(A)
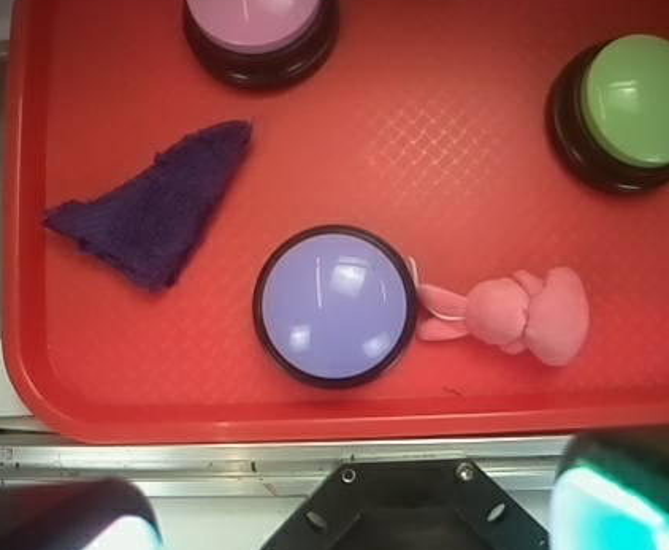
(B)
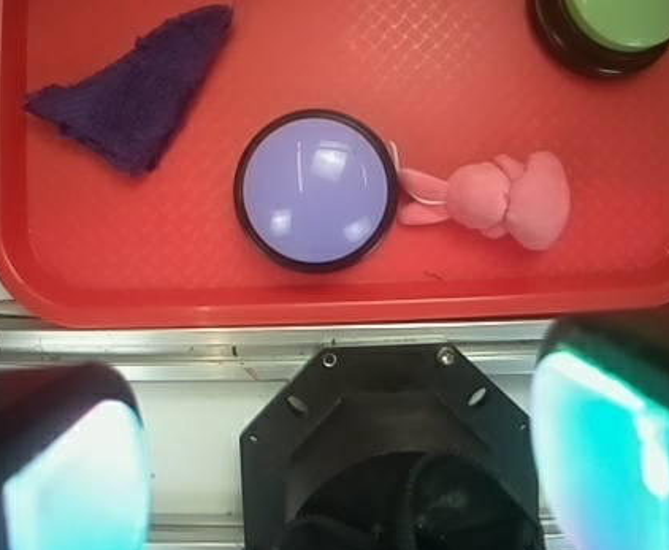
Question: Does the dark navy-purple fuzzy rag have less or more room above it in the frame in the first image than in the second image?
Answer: more

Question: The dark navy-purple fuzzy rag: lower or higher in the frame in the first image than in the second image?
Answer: lower

